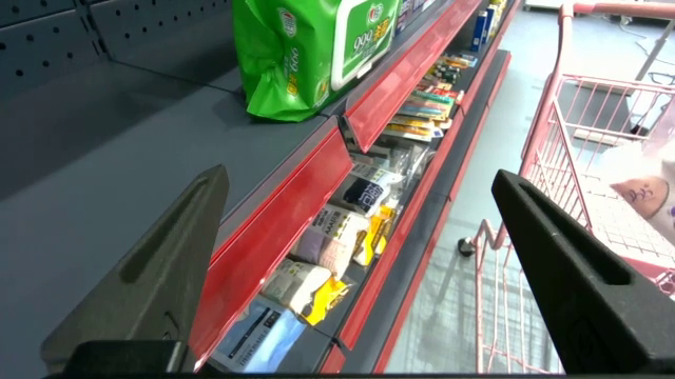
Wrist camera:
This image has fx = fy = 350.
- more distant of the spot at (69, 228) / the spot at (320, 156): spot at (320, 156)
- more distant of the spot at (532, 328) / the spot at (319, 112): spot at (532, 328)
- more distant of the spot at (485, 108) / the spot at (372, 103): spot at (485, 108)
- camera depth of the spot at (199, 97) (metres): 0.324
